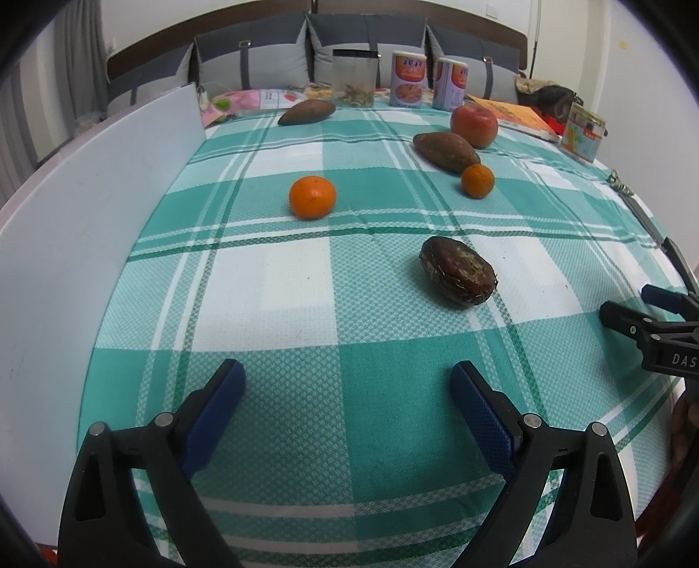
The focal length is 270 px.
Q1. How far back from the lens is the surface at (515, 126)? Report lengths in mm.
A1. About 401mm.

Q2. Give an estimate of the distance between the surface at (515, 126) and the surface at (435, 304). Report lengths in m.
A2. roughly 0.53m

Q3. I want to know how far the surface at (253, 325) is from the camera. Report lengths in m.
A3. The surface at (253, 325) sits about 0.13m away.

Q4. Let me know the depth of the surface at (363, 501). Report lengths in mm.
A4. 79mm.

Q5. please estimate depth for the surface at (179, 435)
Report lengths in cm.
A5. Estimated at 6cm.

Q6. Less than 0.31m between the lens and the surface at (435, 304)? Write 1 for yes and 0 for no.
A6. 1

